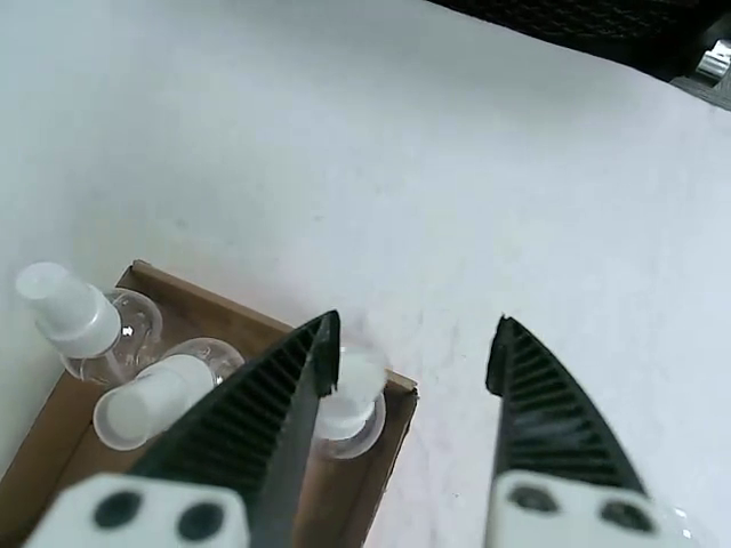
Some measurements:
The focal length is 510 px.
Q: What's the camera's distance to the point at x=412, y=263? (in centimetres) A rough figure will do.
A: Around 32 centimetres.
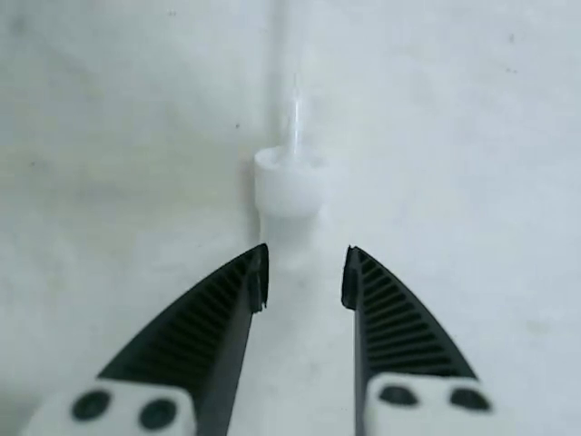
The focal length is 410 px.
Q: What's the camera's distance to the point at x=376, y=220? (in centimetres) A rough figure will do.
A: Around 15 centimetres.
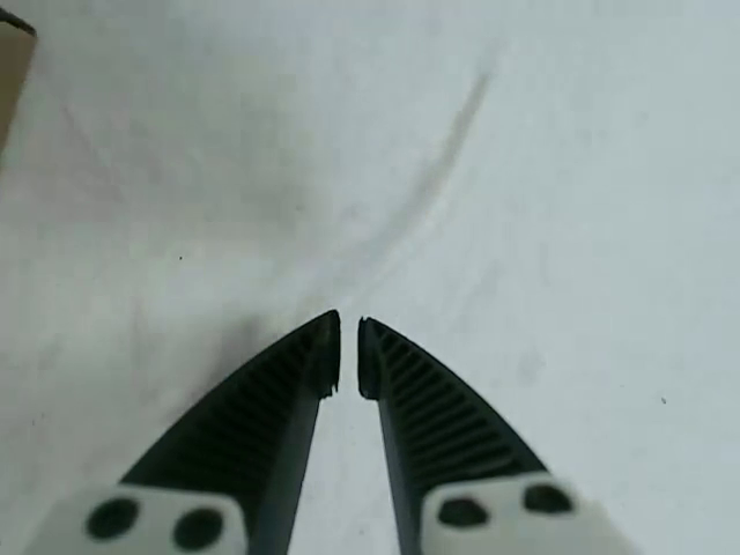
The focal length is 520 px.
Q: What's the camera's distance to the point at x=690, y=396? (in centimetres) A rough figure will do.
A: Around 18 centimetres.
